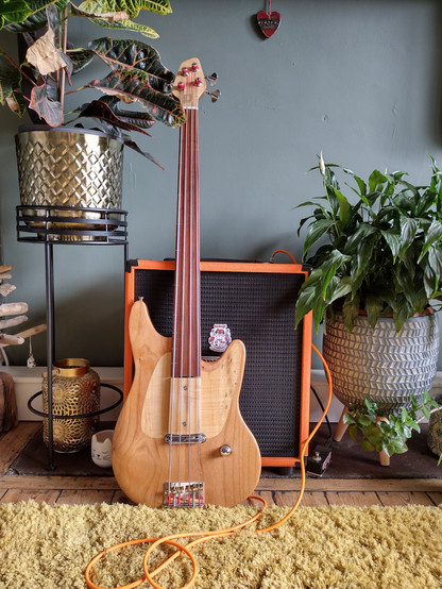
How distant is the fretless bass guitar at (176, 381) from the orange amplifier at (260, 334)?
0.26 m
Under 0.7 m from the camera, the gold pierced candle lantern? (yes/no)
no
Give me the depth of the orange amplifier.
1.54 m
